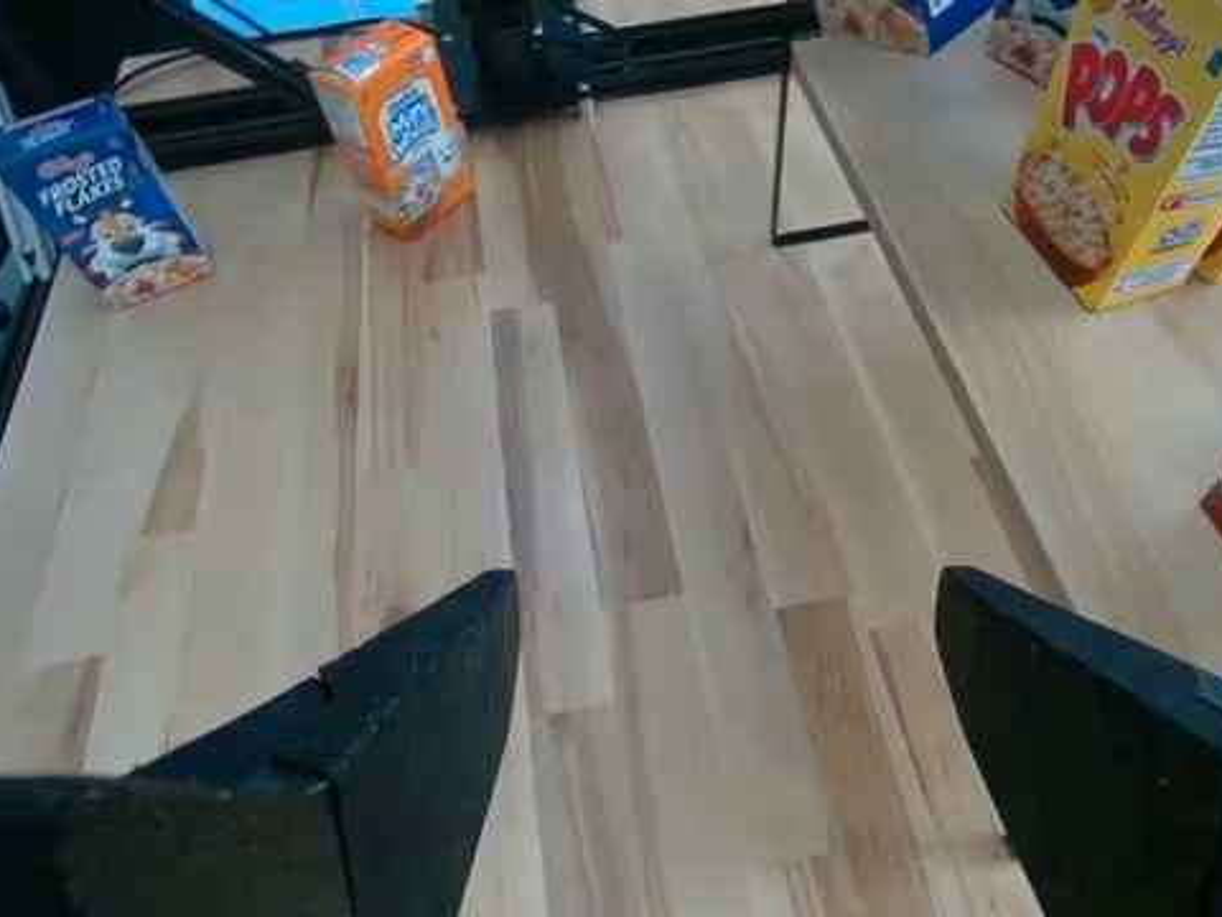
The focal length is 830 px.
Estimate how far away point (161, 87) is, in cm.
71.9
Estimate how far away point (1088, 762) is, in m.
0.074
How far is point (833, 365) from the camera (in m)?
0.521
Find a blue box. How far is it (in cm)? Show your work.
Location: (92, 197)
Edge pixels: (47, 234), (156, 168)
Size in pixels = sqrt((156 - 47)^2 + (234 - 168)^2) = 127 px
Real size ≈ 8.0 cm
Distance = focal length * real size / size in pixels = 830 * 8.0 / 127 = 52.3 cm
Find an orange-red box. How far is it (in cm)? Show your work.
Location: (388, 126)
Edge pixels: (342, 150), (454, 106)
Size in pixels = sqrt((454 - 342)^2 + (150 - 106)^2) = 120 px
Real size ≈ 8.3 cm
Distance = focal length * real size / size in pixels = 830 * 8.3 / 120 = 57.4 cm
